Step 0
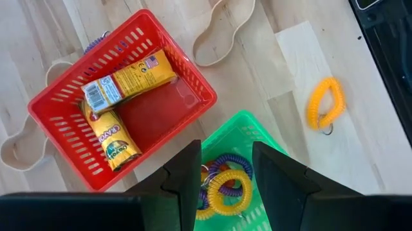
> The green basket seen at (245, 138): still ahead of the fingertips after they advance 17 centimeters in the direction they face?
No
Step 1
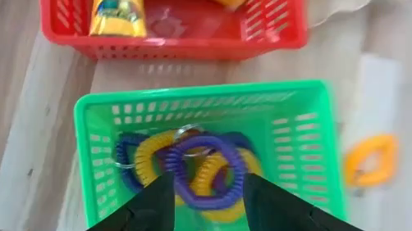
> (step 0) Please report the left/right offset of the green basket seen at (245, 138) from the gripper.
3.3 centimeters to the right
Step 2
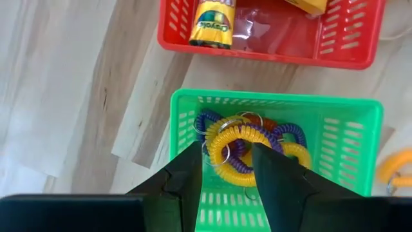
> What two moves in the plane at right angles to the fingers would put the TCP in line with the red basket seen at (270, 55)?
3.3 centimeters to the right, 4.7 centimeters up
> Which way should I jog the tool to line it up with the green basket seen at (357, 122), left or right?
Right
